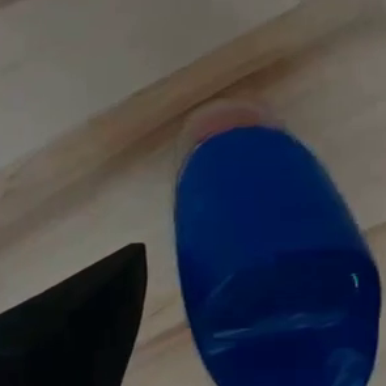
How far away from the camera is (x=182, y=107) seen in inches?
6.15

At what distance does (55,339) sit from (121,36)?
0.371ft

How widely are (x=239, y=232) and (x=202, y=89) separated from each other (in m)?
0.09

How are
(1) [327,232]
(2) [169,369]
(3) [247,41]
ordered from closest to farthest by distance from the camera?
(1) [327,232]
(3) [247,41]
(2) [169,369]

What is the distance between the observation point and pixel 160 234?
173mm

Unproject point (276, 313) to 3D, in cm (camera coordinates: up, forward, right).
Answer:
(-2.2, 7.7, 1.6)

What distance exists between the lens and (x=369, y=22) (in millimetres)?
145

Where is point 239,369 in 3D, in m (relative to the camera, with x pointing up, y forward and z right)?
(-0.035, 0.083, 0.009)

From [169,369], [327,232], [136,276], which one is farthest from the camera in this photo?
[169,369]

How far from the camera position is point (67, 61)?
0.15 meters

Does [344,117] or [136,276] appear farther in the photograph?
[344,117]

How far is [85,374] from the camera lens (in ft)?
0.24

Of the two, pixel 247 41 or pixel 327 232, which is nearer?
pixel 327 232

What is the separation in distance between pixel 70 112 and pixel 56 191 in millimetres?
31

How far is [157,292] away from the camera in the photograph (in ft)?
0.60

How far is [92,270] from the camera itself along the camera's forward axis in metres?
0.09

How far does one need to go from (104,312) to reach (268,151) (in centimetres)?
4.5

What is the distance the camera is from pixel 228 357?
0.272 ft

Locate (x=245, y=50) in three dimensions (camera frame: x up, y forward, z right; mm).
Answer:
(51, 149, 19)

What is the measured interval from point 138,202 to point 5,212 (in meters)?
0.05

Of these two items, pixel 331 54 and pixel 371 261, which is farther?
pixel 331 54

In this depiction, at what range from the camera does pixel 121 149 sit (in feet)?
0.53
